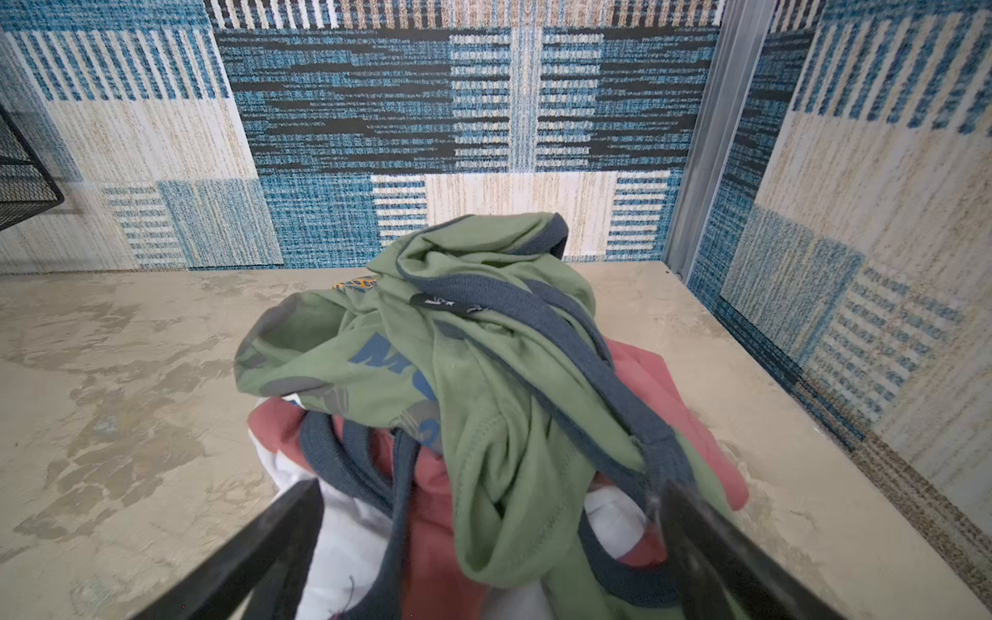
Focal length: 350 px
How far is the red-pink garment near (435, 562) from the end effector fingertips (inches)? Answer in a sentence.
The red-pink garment near (435, 562) lies roughly 2.9 in from the fingertips.
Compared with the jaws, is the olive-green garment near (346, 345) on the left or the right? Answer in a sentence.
With respect to the fingers, the olive-green garment near (346, 345) is located on the left.
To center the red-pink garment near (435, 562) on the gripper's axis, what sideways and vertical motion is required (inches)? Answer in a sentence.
The sideways and vertical offset from the gripper's axis to the red-pink garment near (435, 562) is 0.8 in to the left and 2.6 in down.
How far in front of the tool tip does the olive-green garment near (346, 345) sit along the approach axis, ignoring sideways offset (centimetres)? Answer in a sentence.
Only counting the approach direction, the olive-green garment near (346, 345) is forward of the fingertip plane by 9.4 cm.
